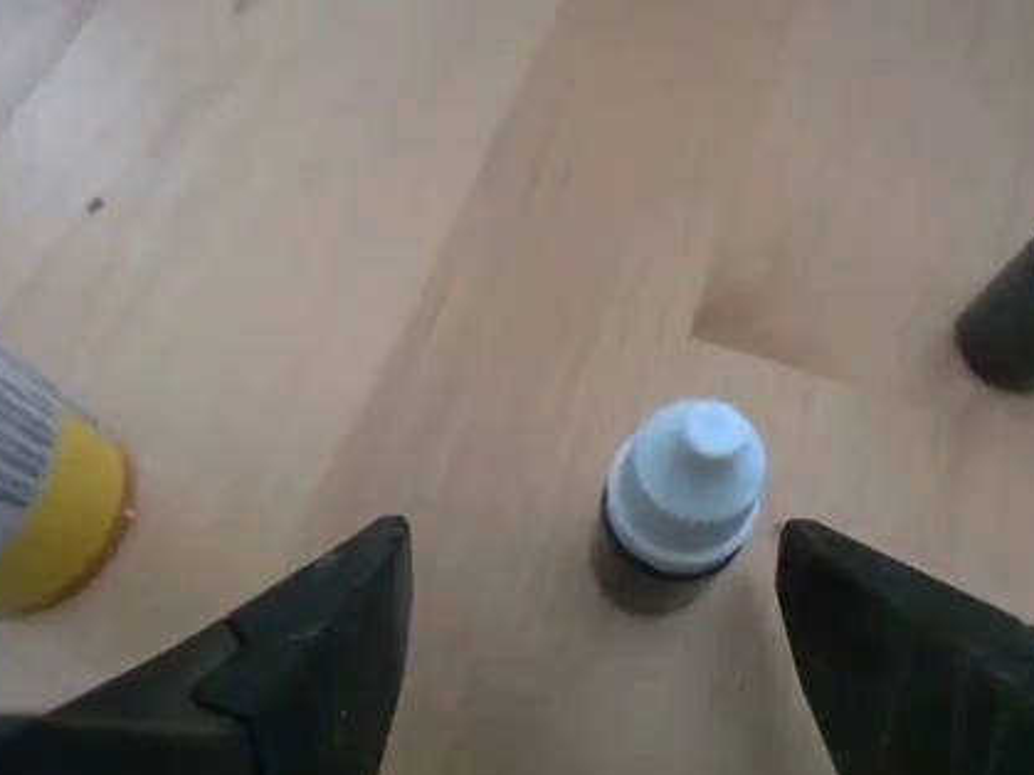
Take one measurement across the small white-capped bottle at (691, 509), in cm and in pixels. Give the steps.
Real size: about 1.7 cm
Endpoints: (606, 488), (752, 525)
Size in pixels = sqrt((752 - 606)^2 + (525 - 488)^2) = 151 px
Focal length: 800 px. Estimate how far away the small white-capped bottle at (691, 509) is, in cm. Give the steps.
Depth = focal length * real size / size in pixels = 800 * 1.7 / 151 = 9.0 cm
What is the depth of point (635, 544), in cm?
9.1
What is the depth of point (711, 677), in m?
0.11
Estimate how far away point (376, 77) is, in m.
0.16
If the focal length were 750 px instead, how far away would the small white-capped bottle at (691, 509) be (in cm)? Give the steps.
Depth = focal length * real size / size in pixels = 750 * 1.7 / 151 = 8.4 cm
